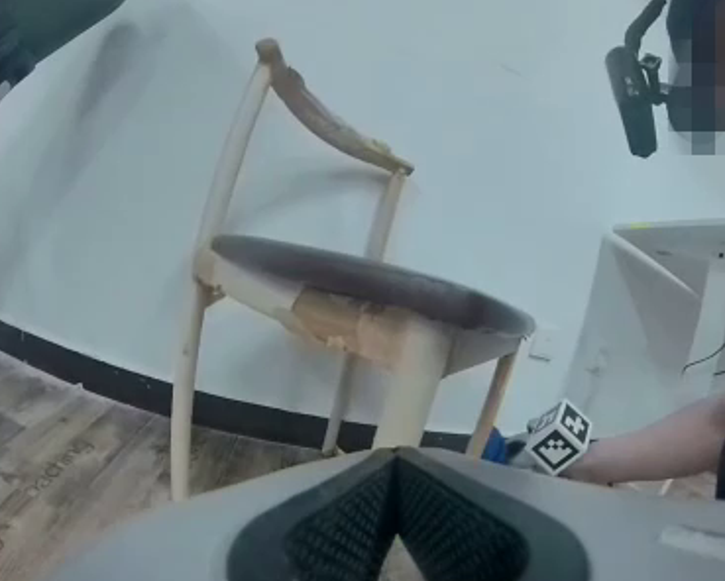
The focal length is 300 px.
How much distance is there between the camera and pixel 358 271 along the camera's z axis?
0.558 ft

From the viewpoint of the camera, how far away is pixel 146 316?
0.568 metres

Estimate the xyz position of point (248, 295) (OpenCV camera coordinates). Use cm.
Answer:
(-10.1, 0.4, 25.7)

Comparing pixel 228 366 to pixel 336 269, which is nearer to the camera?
pixel 336 269

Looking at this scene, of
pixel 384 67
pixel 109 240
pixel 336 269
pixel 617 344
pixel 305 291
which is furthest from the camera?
pixel 617 344

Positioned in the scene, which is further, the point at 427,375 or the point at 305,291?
the point at 305,291

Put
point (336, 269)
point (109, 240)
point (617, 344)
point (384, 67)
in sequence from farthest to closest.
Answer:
point (617, 344), point (384, 67), point (109, 240), point (336, 269)

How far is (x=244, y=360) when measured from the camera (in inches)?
23.66

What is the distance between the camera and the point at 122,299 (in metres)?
0.557

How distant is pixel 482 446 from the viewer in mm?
447

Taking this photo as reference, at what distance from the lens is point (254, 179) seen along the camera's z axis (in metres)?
0.588

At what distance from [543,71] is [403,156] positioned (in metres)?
0.554

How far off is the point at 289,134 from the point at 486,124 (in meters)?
0.471

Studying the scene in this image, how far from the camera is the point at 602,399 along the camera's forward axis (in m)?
0.787

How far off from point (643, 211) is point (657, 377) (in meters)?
0.672

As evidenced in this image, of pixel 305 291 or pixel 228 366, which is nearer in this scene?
pixel 305 291

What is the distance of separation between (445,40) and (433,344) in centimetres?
84.4

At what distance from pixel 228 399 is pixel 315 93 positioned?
2.282 ft

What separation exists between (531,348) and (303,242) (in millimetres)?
642

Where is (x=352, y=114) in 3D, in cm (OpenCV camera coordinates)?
(-2.5, -38.9, 60.9)

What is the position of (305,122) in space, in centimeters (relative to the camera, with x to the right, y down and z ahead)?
(-9.8, -28.4, 46.8)

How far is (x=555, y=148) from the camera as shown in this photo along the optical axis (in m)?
0.696

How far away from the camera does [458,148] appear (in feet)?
2.138
